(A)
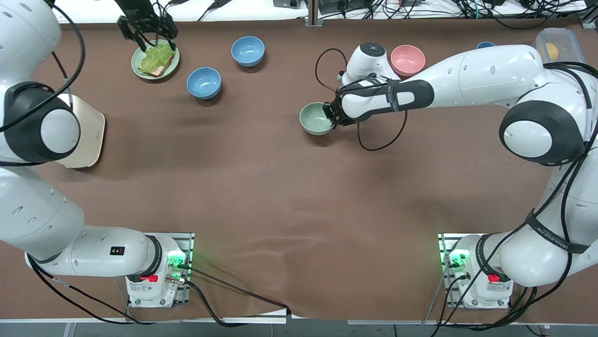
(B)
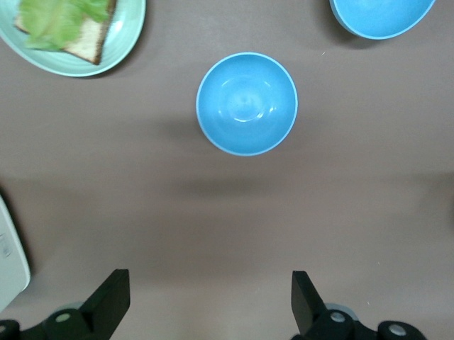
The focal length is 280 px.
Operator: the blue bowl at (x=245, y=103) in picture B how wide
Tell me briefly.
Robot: About 0.136 metres.
